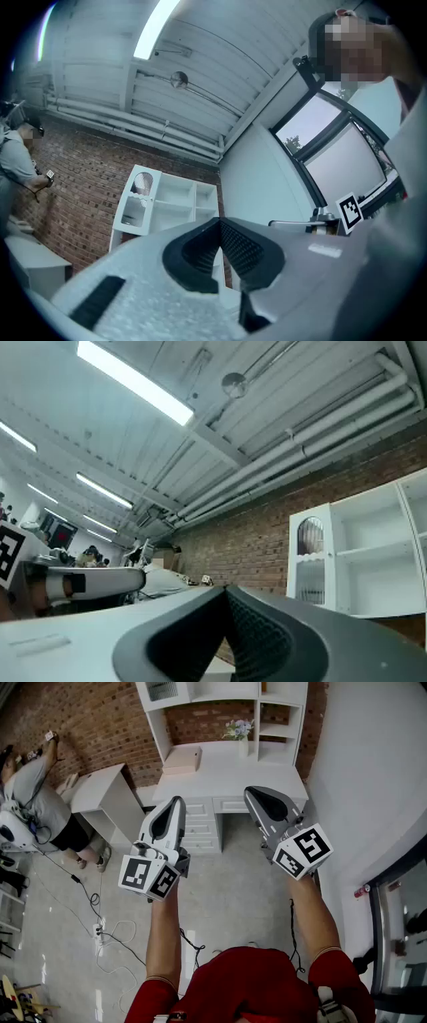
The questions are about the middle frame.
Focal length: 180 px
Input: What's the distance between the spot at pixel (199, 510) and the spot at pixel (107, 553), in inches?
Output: 152.2 in
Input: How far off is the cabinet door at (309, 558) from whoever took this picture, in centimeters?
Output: 91.9 cm
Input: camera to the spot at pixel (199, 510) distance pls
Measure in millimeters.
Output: 2727 mm
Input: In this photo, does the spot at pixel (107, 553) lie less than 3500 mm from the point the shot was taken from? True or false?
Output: False
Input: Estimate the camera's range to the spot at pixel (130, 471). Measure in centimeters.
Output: 290.4 cm
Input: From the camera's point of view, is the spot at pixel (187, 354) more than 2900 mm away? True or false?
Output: False
